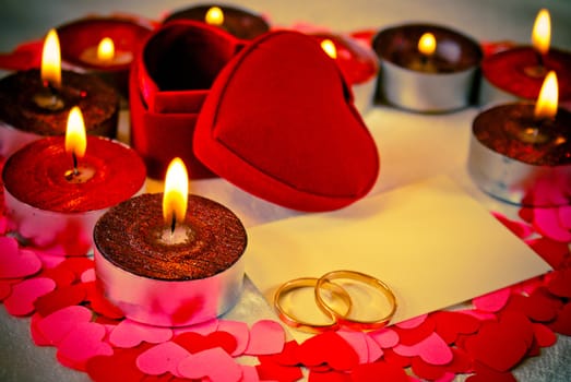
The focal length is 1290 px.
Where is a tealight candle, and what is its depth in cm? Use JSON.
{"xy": [170, 254], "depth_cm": 31.9}
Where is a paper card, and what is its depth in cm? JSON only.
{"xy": [397, 247], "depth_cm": 35.5}
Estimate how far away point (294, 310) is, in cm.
32.8
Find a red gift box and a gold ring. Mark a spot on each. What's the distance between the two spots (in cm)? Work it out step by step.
Red gift box: at (252, 115), depth ≈ 35.0 cm
Gold ring: at (344, 315), depth ≈ 32.3 cm
Offset in the image plane ≈ 5.7 cm
Depth offset = 35.0 - 32.3 = 2.7 cm
Distance = √(offset in the image plane² + depth offset²) = √(5.7² + 2.7²) = 6.3 cm
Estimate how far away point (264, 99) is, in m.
0.354
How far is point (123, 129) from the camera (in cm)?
39.7
